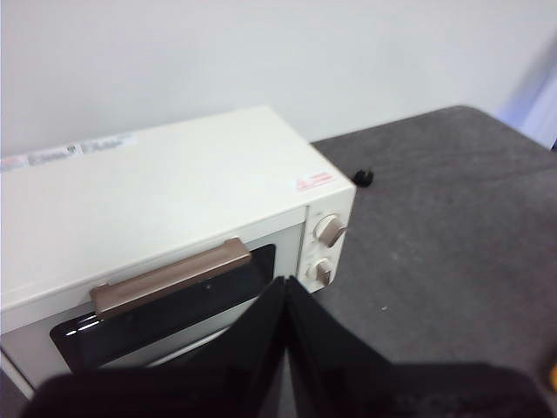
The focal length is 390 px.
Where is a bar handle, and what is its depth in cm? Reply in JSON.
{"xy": [170, 277], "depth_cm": 33.6}
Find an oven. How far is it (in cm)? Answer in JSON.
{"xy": [171, 198], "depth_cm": 39.3}
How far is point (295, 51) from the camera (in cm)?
71.2
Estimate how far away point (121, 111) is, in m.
0.62
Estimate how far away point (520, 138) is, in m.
0.94
